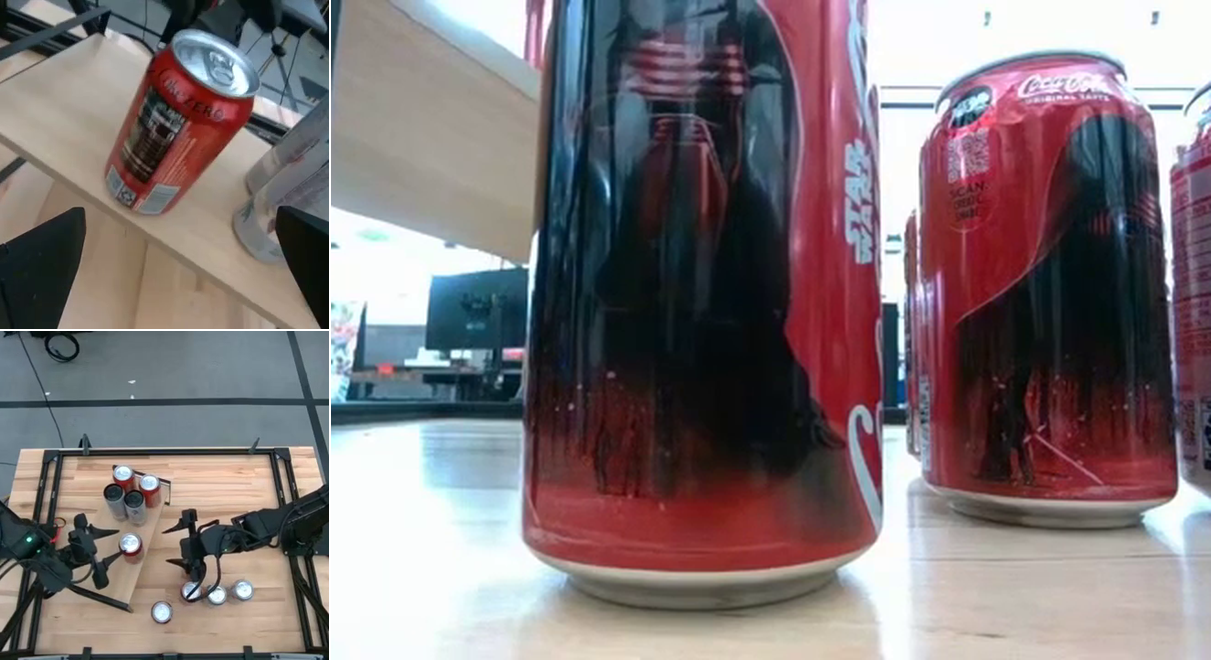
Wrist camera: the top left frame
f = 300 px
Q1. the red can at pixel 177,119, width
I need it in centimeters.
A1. 6.0

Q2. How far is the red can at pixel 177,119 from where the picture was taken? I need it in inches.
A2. 6.1

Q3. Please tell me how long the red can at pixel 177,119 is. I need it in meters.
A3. 0.131

